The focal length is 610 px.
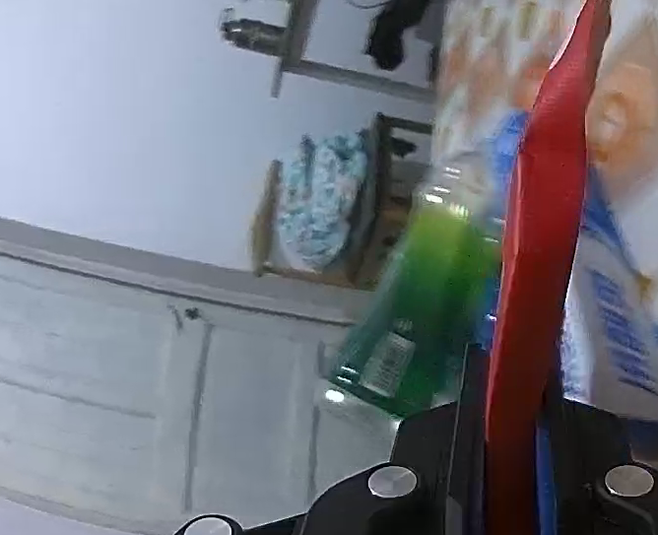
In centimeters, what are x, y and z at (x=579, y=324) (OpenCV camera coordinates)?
(9.0, 2.2, 20.6)

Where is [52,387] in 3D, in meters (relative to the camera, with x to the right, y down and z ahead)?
(-0.998, 0.421, 1.947)

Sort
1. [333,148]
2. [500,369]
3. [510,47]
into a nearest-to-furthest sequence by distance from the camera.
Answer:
1. [500,369]
2. [510,47]
3. [333,148]

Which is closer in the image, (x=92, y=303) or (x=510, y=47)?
(x=510, y=47)

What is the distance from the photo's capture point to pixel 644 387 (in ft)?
0.650

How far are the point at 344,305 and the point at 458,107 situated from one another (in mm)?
1448

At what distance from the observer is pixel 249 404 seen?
2041 mm

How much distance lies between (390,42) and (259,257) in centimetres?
74.8

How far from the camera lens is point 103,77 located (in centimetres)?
207.1

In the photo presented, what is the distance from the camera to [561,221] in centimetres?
8.1

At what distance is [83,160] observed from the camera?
6.424 ft

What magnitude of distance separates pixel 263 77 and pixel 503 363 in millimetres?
2190

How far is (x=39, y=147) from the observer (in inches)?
76.76

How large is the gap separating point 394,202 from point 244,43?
574 millimetres

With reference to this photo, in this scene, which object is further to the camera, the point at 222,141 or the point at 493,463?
the point at 222,141

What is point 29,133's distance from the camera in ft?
6.427

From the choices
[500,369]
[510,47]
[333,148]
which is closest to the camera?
[500,369]

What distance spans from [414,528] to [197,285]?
6.603ft

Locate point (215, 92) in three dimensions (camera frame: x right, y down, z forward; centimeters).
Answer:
(-43.5, -60.8, 210.4)

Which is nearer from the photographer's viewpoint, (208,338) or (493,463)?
(493,463)

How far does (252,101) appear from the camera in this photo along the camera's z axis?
2.104 meters

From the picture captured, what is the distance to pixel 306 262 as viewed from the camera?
183.9cm

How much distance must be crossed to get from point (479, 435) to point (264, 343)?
2052 millimetres
